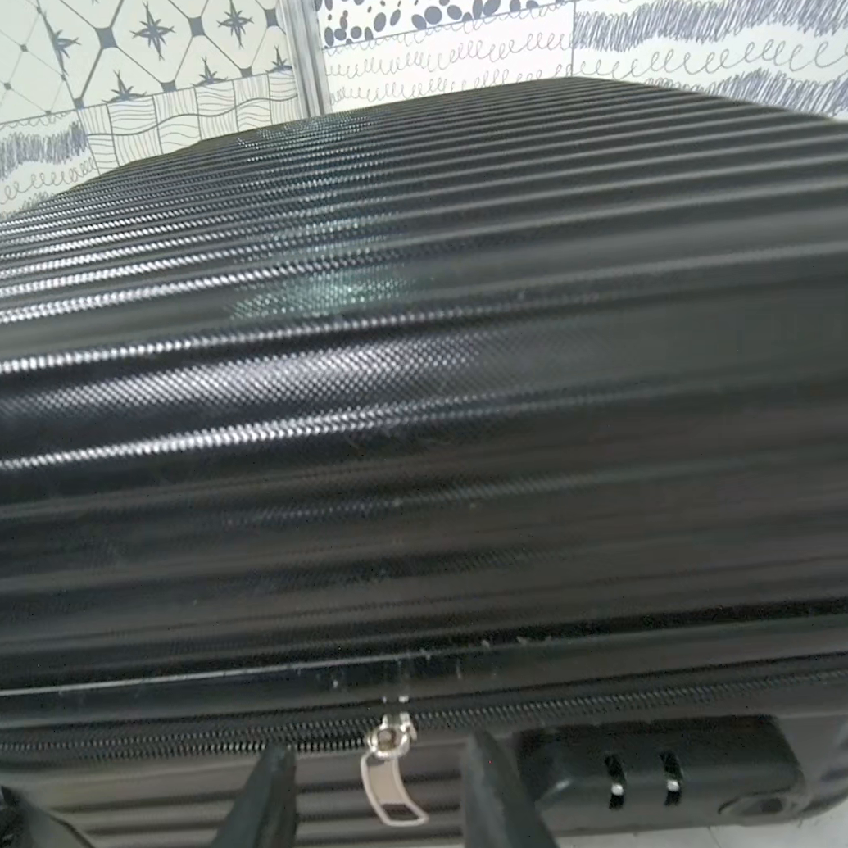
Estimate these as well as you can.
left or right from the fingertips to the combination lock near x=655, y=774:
Right.
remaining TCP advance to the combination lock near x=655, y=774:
4.4 cm.
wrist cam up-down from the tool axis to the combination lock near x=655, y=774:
Down: 6.2 cm.
